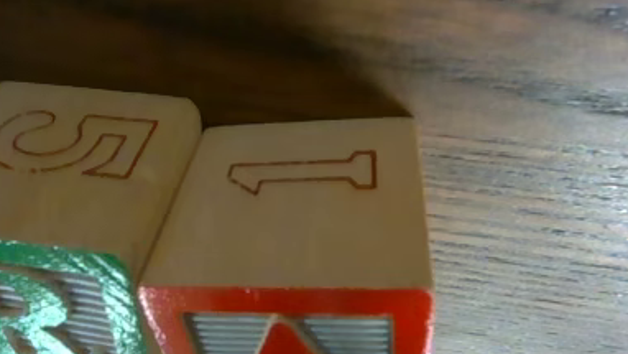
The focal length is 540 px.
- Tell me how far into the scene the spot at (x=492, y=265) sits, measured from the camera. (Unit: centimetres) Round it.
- 9 cm
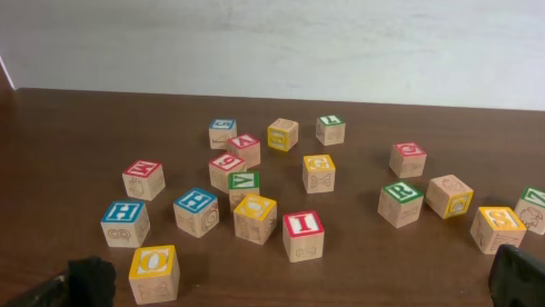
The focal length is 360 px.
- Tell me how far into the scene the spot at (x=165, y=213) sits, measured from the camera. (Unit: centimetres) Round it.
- 37 cm
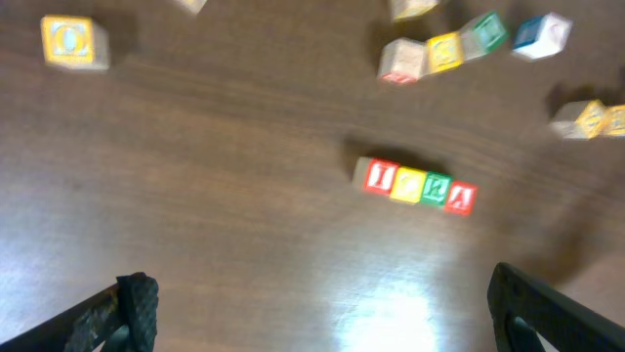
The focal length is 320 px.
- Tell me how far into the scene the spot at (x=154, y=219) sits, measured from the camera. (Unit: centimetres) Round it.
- 29 cm
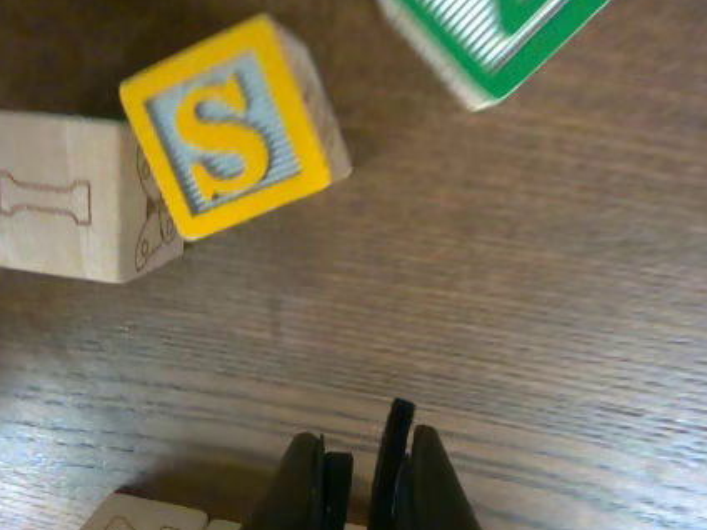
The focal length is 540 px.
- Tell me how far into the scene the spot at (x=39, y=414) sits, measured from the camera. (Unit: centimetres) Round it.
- 15 cm
